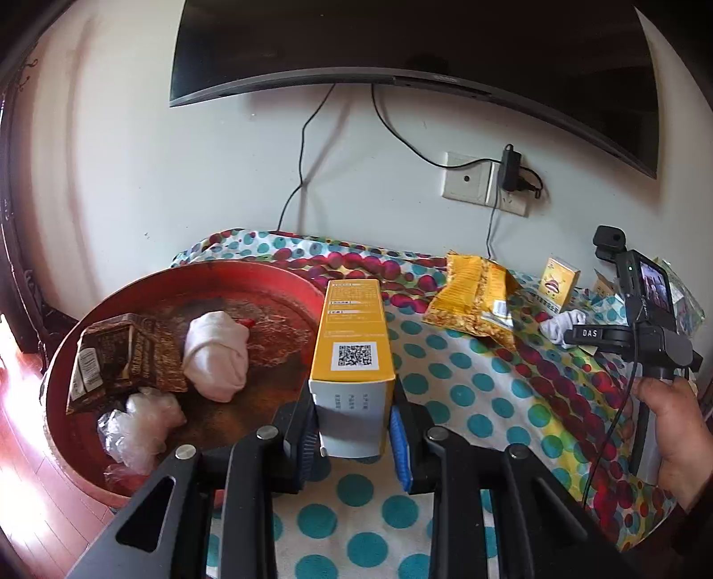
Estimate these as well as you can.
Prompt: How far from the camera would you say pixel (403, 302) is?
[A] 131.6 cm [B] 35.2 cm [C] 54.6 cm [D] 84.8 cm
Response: [B] 35.2 cm

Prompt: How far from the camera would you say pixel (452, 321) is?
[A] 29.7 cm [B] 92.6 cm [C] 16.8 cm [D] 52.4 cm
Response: [A] 29.7 cm

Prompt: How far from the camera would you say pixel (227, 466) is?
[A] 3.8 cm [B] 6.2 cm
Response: [B] 6.2 cm

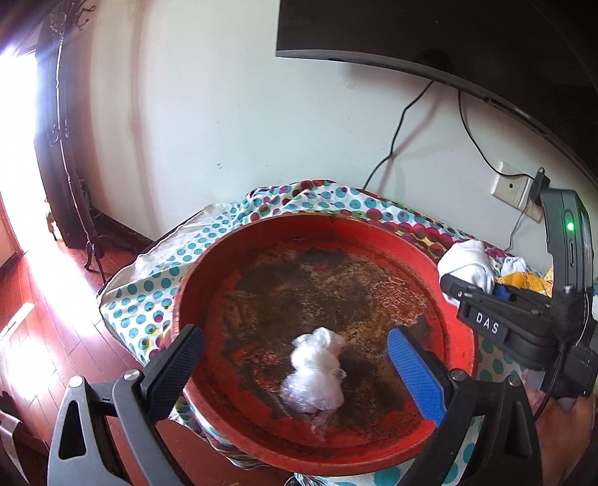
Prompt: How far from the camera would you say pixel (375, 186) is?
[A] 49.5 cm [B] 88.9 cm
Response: [A] 49.5 cm

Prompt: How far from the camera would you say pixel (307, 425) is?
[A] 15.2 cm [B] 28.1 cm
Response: [A] 15.2 cm

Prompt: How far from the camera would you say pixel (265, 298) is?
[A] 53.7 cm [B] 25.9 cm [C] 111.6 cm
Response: [B] 25.9 cm

